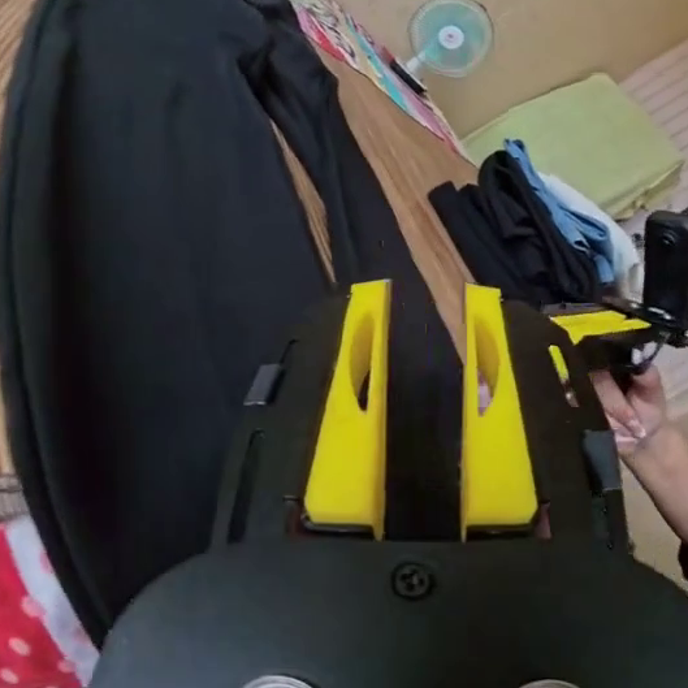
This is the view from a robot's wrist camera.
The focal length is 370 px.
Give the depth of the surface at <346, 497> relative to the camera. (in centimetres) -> 6.9 centimetres
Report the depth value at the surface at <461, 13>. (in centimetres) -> 102.4 centimetres
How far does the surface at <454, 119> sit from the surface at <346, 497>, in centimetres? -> 234.7 centimetres
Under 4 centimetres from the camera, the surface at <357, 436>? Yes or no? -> no
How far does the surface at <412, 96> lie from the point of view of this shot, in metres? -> 1.172 metres
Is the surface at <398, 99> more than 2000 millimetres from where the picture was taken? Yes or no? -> no
